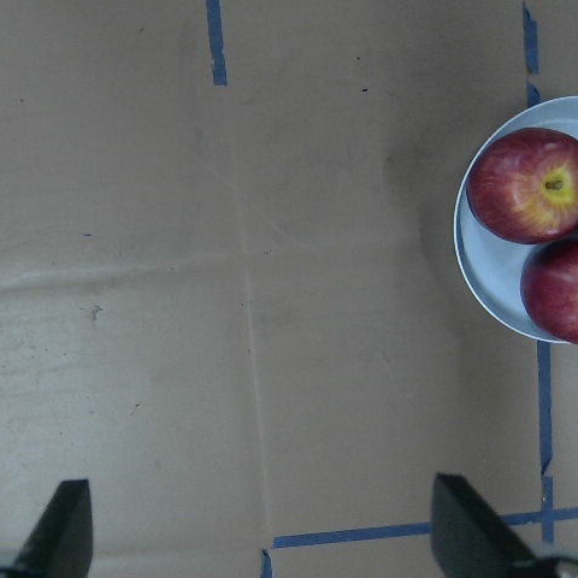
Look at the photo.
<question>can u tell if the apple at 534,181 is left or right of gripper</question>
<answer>Right</answer>
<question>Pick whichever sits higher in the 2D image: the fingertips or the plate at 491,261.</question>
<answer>The plate at 491,261</answer>
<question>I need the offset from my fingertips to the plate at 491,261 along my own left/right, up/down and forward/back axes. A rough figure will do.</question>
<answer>Right: 0.20 metres, up: 0.05 metres, forward: 0.27 metres</answer>
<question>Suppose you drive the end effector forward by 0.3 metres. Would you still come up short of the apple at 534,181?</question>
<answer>No</answer>
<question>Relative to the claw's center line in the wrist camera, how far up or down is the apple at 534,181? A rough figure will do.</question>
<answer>Up: 0.11 metres</answer>
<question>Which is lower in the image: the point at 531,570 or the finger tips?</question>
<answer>The point at 531,570</answer>
